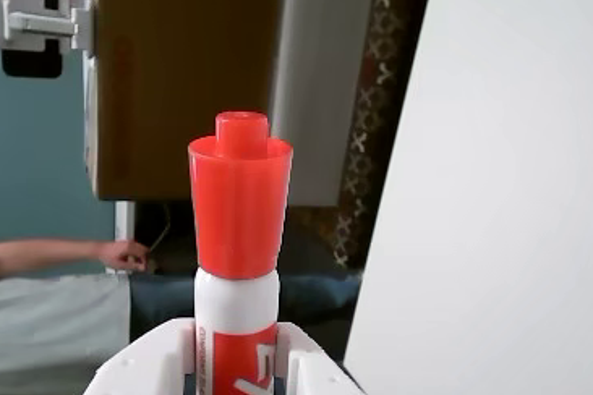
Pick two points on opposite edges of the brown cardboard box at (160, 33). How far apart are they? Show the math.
Physical size ≈ 22.2 cm
Endpoints: (96, 33), (276, 33)
Size in pixels = 276 - 96 = 180 px
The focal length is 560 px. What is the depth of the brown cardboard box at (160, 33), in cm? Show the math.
Distance from the camera = focal length × physical size / size in pixels = 560 × 22.2 / 180 = 69.1 cm
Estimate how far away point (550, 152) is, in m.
0.292
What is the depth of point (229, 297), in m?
0.134
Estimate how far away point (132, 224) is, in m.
2.285
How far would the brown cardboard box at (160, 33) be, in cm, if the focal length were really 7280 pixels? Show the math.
Distance from the camera = focal length × physical size / size in pixels = 7280 × 22.2 / 180 = 897.9 cm
